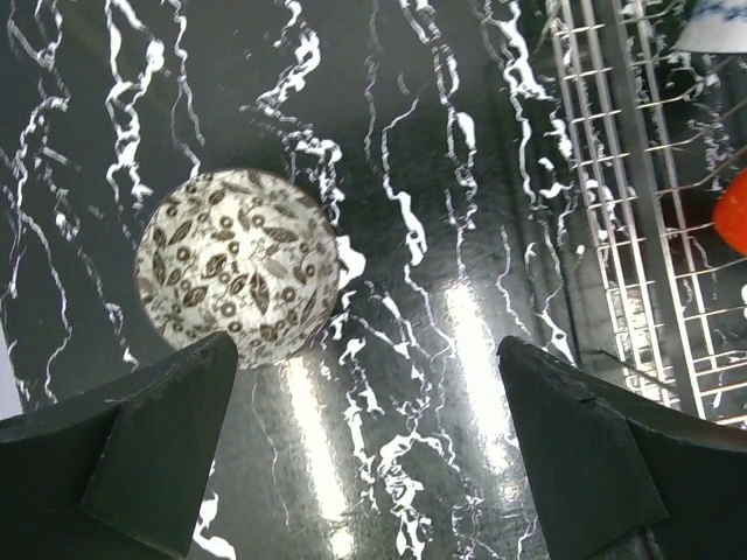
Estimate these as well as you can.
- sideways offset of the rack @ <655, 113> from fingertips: 8 in right
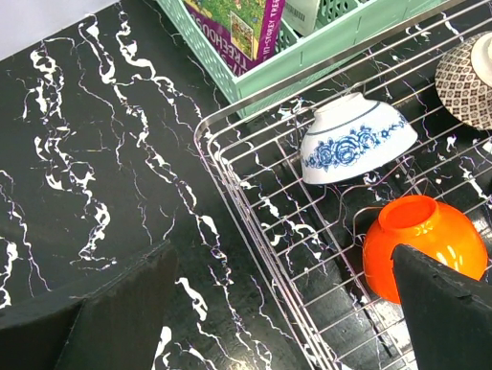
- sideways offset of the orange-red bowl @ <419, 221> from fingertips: 4 in right
